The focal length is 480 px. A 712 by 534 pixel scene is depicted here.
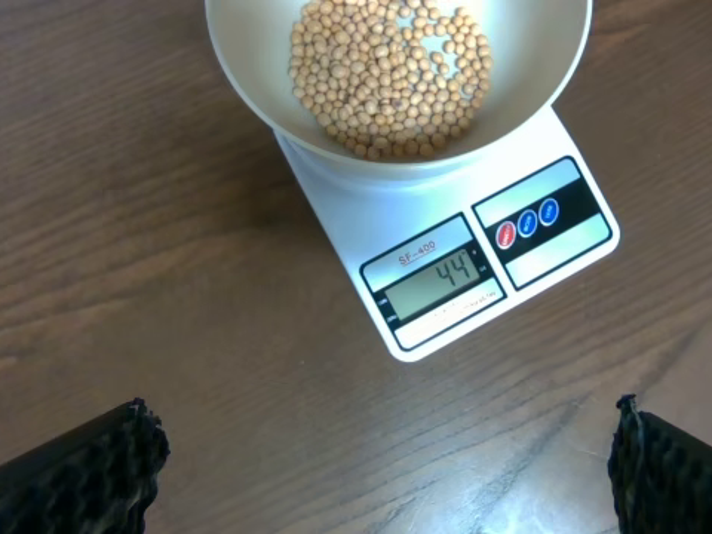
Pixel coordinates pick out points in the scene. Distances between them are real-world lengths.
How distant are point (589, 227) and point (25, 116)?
0.358 metres

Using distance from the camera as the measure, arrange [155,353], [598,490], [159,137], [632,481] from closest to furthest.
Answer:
1. [632,481]
2. [598,490]
3. [155,353]
4. [159,137]

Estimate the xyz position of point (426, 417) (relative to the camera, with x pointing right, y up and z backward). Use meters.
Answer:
(0.041, -0.086, -0.274)

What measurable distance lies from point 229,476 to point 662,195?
0.308m

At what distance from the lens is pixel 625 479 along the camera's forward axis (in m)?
0.092

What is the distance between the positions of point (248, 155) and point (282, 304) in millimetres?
97

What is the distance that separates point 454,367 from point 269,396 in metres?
0.109

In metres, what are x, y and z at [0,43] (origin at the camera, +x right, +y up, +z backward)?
(-0.233, 0.147, -0.333)

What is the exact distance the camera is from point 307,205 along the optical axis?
29.9 centimetres

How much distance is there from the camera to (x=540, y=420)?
0.880ft

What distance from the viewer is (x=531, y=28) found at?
235 mm

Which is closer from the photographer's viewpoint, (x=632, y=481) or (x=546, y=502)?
(x=632, y=481)

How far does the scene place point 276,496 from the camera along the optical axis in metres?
0.274

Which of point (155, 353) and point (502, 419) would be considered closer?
point (502, 419)

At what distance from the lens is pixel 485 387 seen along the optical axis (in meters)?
0.274

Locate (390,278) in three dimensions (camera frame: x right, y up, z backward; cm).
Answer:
(2.0, -0.6, -26.9)

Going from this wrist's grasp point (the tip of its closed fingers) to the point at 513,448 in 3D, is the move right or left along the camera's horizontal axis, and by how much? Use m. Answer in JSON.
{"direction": "right", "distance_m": 0.084}

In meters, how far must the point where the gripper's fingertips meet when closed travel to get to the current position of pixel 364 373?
0.188

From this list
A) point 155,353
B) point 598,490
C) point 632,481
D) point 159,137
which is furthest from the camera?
point 159,137

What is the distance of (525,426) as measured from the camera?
268 mm

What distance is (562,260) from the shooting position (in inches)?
10.54

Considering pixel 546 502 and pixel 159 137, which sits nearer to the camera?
pixel 546 502

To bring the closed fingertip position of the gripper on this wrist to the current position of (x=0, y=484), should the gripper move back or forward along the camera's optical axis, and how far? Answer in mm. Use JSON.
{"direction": "back", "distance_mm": 29}

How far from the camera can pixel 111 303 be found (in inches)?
11.78

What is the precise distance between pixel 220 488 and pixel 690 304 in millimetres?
294

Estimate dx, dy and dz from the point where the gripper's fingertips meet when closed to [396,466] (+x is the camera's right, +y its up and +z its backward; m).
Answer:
(0.017, -0.079, -0.176)

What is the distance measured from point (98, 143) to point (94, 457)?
0.938 feet
